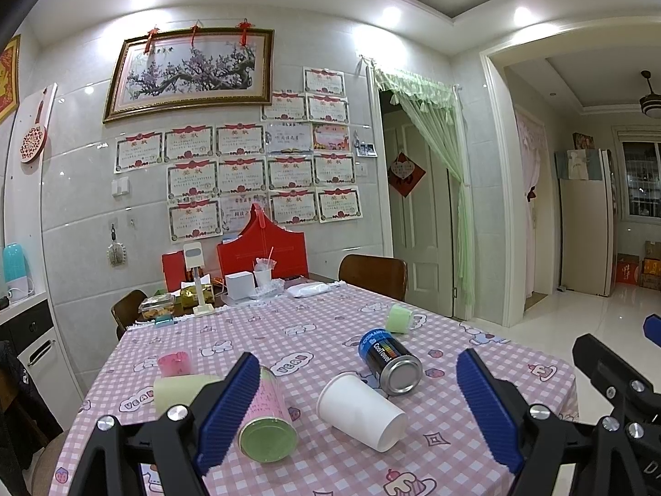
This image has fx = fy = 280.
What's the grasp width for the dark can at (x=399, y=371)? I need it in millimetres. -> 57
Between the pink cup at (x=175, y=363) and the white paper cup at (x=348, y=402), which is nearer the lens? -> white paper cup
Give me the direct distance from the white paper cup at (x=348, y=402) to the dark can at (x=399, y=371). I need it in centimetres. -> 9.8
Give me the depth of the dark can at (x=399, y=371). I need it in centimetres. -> 36.1
